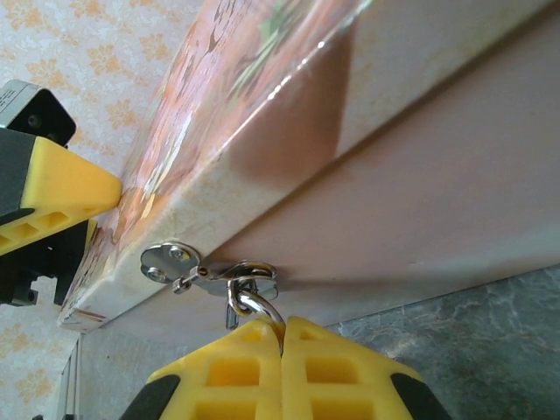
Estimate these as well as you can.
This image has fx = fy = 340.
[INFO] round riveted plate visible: yes
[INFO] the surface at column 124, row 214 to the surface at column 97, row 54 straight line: 60.7 centimetres
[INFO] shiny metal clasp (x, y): column 234, row 278
